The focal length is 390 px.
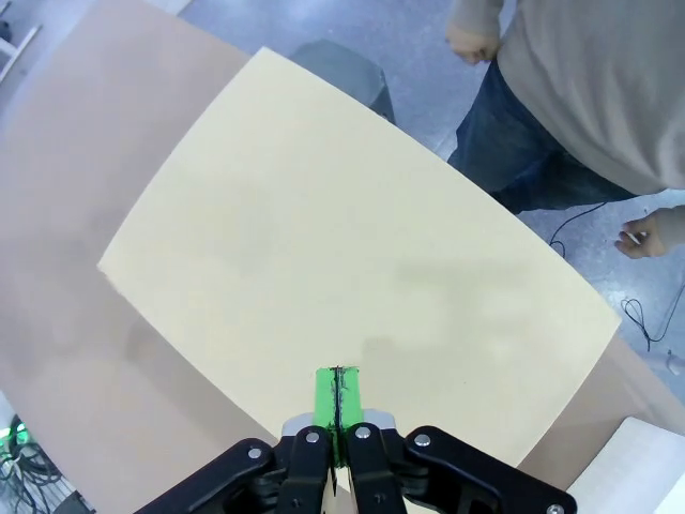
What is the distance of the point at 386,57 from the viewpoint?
1.214 meters

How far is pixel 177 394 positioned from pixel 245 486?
0.391 meters

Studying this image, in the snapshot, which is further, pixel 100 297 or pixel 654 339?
pixel 654 339

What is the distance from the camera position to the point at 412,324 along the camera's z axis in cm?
19.8

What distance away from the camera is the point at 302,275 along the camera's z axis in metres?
0.203

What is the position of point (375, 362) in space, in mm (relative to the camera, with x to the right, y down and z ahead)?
(20, 48, 197)

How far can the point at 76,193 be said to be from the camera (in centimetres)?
49.4

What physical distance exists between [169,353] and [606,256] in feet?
3.953

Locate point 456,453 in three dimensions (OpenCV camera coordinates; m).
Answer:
(0.030, 0.046, 0.086)

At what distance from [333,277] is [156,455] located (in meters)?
0.408

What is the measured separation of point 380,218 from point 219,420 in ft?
1.047

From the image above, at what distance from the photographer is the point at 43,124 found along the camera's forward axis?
54.9 centimetres

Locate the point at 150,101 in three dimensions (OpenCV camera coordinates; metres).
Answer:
(-0.251, -0.226, 0.452)

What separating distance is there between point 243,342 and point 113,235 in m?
0.368

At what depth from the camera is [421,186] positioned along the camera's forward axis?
209 mm

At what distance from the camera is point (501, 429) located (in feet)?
0.642

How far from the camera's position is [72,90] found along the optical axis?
0.523m

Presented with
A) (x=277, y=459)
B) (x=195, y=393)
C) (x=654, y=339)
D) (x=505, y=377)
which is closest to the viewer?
(x=277, y=459)

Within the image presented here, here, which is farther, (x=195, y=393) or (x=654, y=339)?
(x=654, y=339)

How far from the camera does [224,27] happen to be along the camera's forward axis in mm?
1369

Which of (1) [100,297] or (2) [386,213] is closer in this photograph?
(2) [386,213]

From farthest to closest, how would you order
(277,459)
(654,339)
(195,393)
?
(654,339)
(195,393)
(277,459)

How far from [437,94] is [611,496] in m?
1.204
